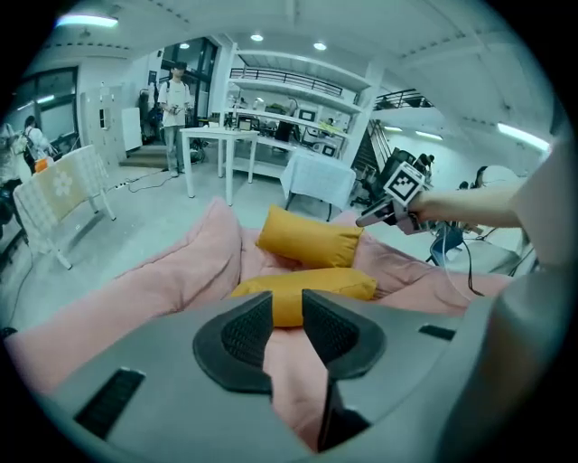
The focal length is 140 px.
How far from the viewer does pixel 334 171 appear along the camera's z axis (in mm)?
1188

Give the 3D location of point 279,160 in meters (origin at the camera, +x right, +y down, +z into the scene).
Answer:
(-0.133, -1.324, 2.464)

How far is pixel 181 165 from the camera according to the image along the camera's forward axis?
1802mm

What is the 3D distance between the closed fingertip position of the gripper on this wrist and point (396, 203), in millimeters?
302

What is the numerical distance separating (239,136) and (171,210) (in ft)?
3.372

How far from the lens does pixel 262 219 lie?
1.381m

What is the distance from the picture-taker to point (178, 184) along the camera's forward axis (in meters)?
1.554

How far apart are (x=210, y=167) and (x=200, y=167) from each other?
18.2 cm

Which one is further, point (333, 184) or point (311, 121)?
point (311, 121)

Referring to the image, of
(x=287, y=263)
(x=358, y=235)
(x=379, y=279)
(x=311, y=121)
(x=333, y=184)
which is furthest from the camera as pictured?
(x=311, y=121)

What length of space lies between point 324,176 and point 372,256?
1042 millimetres

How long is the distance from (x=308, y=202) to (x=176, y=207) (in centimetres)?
162.1

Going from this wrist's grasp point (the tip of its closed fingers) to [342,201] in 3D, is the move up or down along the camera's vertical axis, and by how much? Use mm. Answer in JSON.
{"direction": "up", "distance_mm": 333}

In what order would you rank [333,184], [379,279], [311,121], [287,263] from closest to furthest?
[379,279] < [287,263] < [333,184] < [311,121]

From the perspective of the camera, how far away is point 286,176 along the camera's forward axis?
1.272m

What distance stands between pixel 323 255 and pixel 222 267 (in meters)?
0.297

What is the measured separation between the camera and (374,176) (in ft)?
6.318

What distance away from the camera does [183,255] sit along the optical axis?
219mm

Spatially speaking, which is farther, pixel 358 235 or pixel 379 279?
pixel 358 235

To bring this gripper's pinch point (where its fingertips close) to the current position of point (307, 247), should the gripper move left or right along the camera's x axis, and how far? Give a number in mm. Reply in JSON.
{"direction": "right", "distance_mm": 60}

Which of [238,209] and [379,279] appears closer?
[379,279]

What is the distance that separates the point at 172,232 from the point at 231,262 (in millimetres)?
1060

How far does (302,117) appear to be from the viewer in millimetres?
1590

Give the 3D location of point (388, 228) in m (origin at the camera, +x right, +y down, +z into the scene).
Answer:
(1.701, -0.009, 1.948)

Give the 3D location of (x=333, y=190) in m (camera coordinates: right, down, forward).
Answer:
(0.471, -0.384, 1.284)

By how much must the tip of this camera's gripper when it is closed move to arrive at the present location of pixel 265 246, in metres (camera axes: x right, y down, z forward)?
(-0.086, 0.014, 0.405)

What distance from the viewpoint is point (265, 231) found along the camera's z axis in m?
0.495
